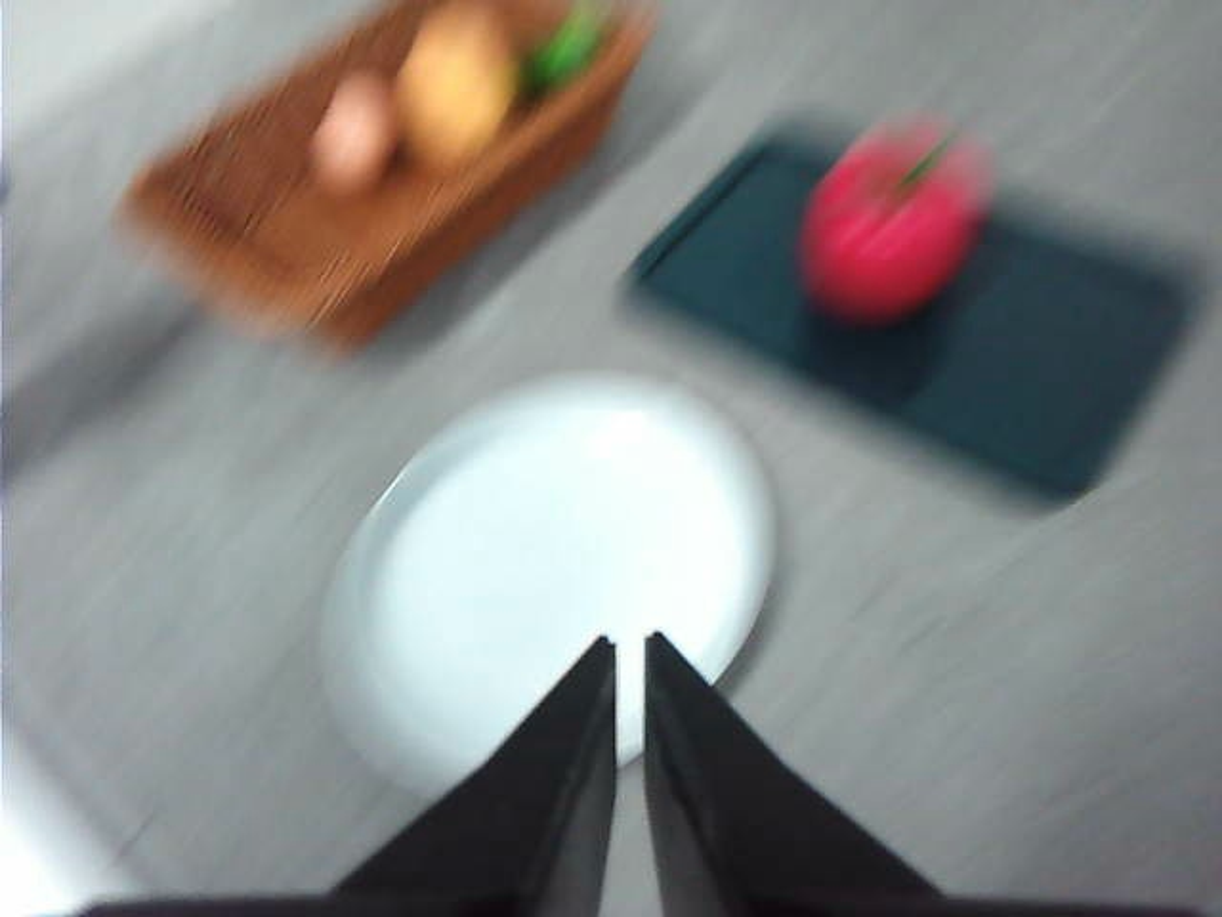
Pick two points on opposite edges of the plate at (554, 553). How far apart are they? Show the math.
Real size ~ 22.4 cm
Opposite edges: (371, 762), (716, 416)
Size in pixels = sqrt((716 - 371)**2 + (762 - 416)**2) = 489 px
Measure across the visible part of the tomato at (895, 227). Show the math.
Real size ~ 7.9 cm
Opposite edges: (816, 187), (963, 261)
Size in pixels = sqrt((963 - 816)**2 + (261 - 187)**2) = 165 px
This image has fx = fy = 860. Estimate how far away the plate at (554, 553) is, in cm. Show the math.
Depth = focal length * real size / size in pixels = 860 * 22.4 / 489 = 39.4 cm
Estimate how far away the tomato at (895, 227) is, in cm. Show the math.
Depth = focal length * real size / size in pixels = 860 * 7.9 / 165 = 41.2 cm
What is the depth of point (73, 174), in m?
0.648
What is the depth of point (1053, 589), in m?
0.360
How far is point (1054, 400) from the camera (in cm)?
40.8
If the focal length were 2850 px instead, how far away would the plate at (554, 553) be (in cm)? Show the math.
Depth = focal length * real size / size in pixels = 2850 * 22.4 / 489 = 130.6 cm
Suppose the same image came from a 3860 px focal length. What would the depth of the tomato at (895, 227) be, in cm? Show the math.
Depth = focal length * real size / size in pixels = 3860 * 7.9 / 165 = 184.8 cm
